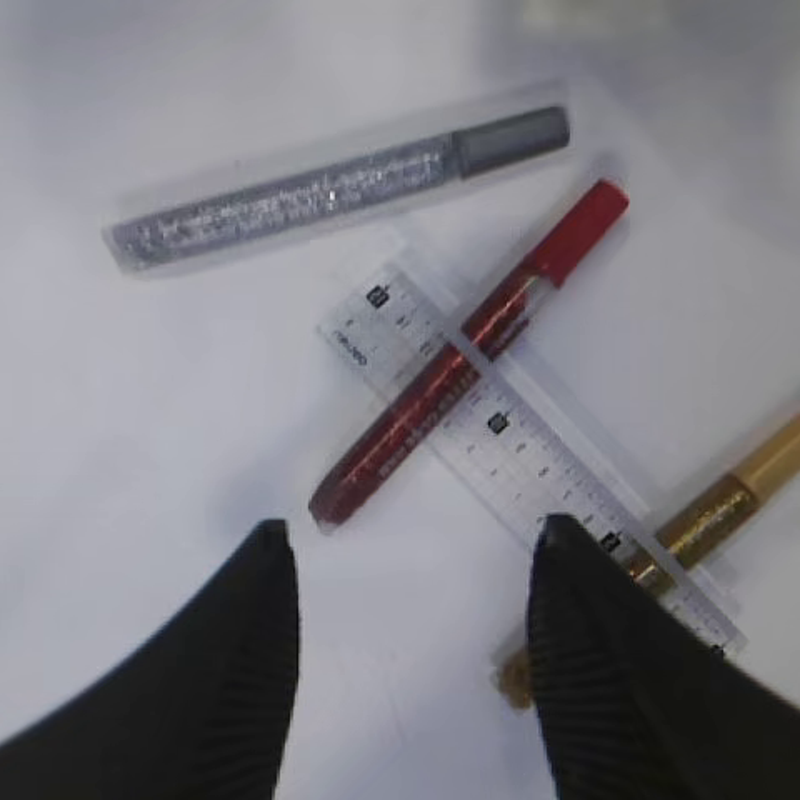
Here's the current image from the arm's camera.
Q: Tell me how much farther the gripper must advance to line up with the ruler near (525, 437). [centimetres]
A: 11.7 centimetres in the pointing direction.
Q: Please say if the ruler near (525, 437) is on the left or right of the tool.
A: Should be right.
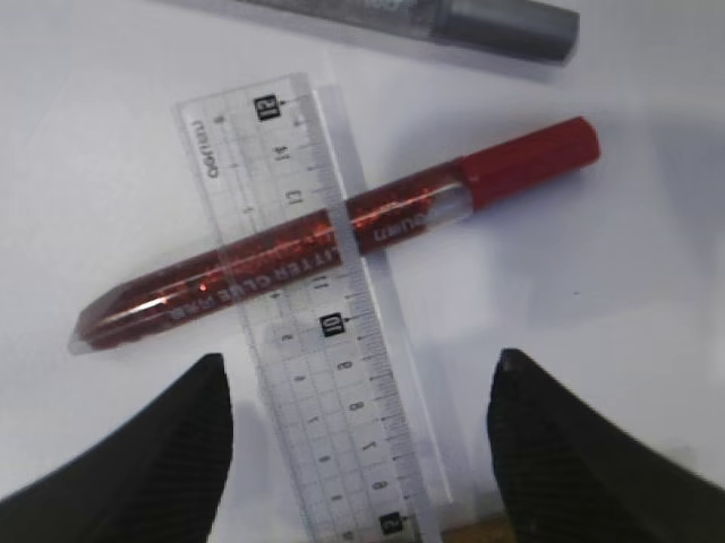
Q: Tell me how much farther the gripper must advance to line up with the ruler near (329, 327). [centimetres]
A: 1.1 centimetres in the pointing direction.
